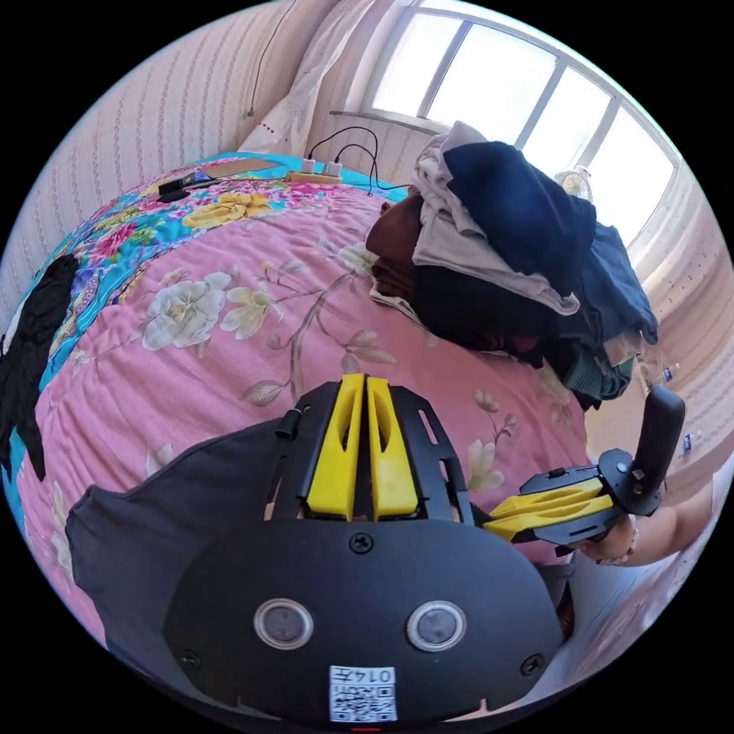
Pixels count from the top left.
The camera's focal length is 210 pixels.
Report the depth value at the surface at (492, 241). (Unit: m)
I'd say 0.202 meters.
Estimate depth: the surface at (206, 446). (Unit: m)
0.143 meters from the camera.
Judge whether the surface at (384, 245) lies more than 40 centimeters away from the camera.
no
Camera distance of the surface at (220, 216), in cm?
The surface at (220, 216) sits about 32.1 centimeters away.
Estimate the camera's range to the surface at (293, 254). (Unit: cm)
Looks like 28.5 centimeters.
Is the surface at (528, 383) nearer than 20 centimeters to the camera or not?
no
